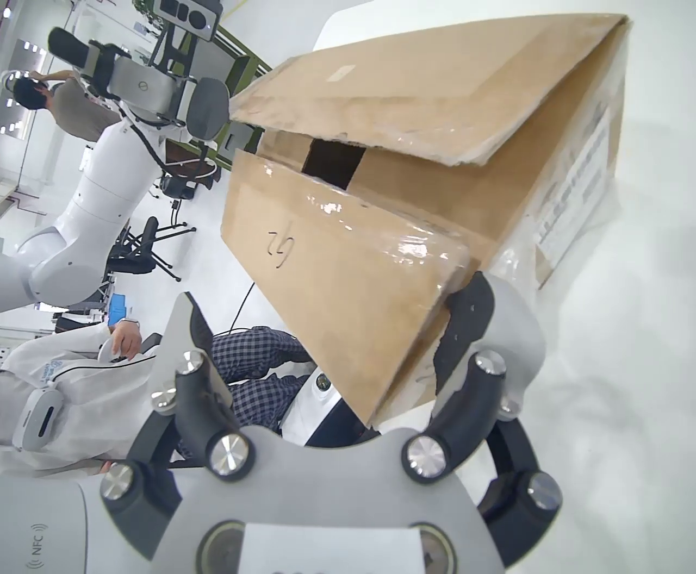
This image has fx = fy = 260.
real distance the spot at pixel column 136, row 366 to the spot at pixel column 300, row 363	52.5 cm
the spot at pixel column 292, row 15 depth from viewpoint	222.9 cm
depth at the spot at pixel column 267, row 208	25.7 cm
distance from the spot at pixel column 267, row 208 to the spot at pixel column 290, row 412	73.3 cm
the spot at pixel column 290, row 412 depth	80.2 cm
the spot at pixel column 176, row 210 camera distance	319.4 cm
